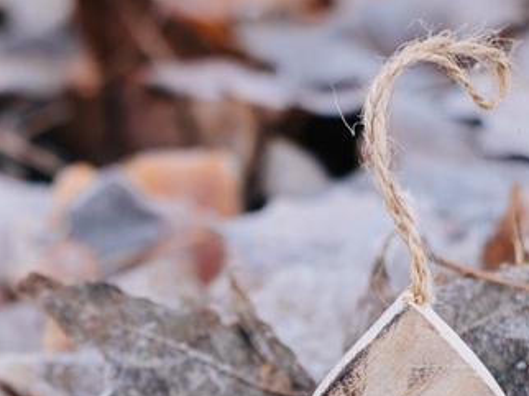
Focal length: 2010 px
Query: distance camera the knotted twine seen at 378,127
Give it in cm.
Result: The depth is 37.0 cm.
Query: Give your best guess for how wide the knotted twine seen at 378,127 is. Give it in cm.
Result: Around 2.4 cm across.
